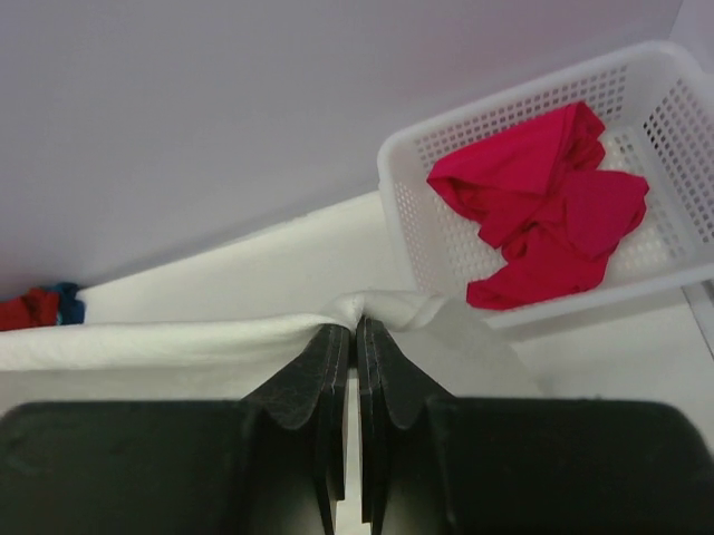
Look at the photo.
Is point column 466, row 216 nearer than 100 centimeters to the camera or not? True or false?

True.

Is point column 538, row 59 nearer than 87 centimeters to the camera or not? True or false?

True.

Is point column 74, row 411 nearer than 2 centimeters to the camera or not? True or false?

False.

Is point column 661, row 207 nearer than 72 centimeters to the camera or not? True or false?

True.

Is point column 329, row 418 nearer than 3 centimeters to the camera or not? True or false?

False.

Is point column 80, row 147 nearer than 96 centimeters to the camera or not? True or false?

True.

